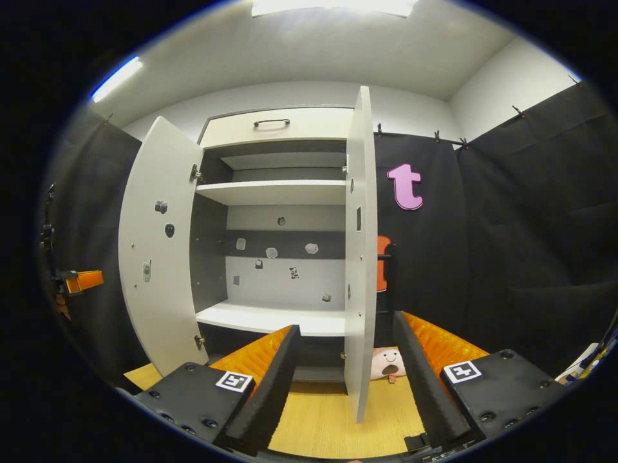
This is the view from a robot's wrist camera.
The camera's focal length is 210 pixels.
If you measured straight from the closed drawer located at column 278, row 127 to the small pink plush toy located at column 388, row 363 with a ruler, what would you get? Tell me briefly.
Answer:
Looks like 100.0 cm.
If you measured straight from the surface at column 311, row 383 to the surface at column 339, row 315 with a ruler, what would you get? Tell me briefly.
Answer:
Looks like 35.9 cm.
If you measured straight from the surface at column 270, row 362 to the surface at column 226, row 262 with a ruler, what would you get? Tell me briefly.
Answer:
Looks like 80.2 cm.
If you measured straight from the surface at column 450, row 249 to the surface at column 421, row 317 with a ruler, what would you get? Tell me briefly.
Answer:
Looks like 43.3 cm.
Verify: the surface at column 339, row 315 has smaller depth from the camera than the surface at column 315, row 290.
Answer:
yes
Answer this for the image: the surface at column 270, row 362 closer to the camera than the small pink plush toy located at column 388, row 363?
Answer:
yes
